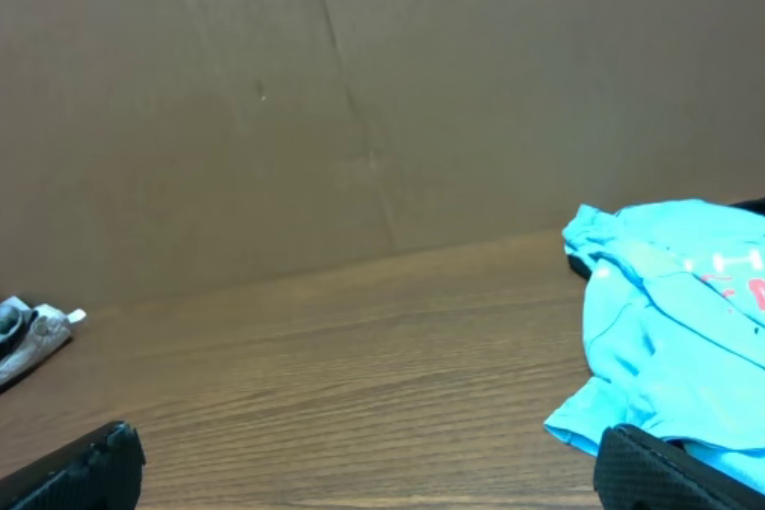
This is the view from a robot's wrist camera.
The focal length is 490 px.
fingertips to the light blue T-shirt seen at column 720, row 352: 28.9 cm.
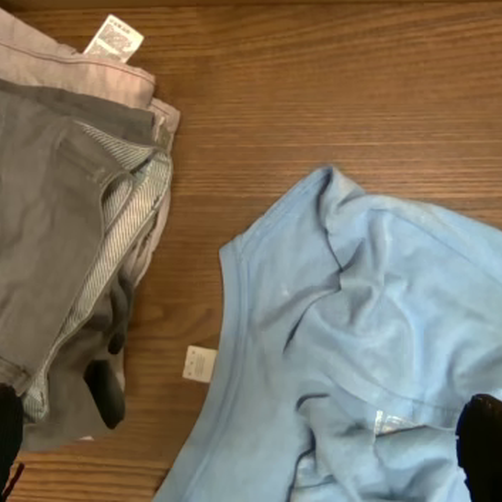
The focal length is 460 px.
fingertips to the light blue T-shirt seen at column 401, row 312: 28.6 cm.
